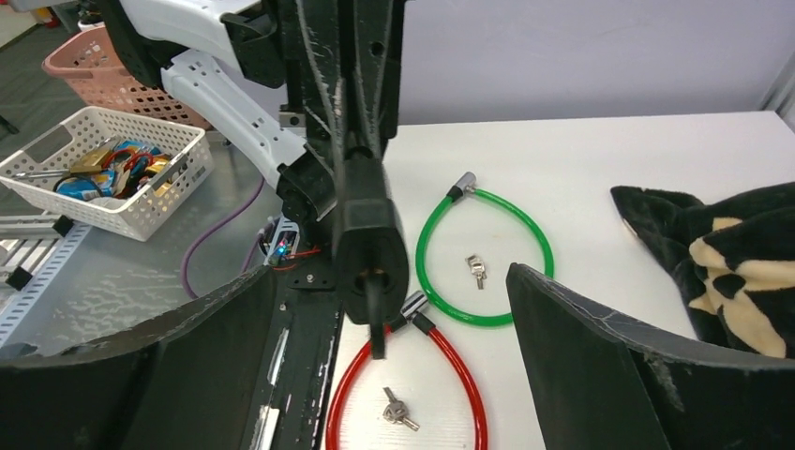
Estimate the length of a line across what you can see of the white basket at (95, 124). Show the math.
Real span: about 29.8 cm
Opposite edges: (34, 141), (192, 191)
Apparent span = sqrt((192 - 34)^2 + (191 - 141)^2) = 166 px
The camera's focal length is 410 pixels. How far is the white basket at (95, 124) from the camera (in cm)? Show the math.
Distance = focal length * real span / apparent span = 410 * 29.8 / 166 = 73.6 cm
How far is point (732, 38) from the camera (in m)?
0.651
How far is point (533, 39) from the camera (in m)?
0.681
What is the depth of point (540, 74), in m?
0.725
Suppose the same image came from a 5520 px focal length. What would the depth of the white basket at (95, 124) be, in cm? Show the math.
Distance = focal length * real span / apparent span = 5520 * 29.8 / 166 = 990.9 cm
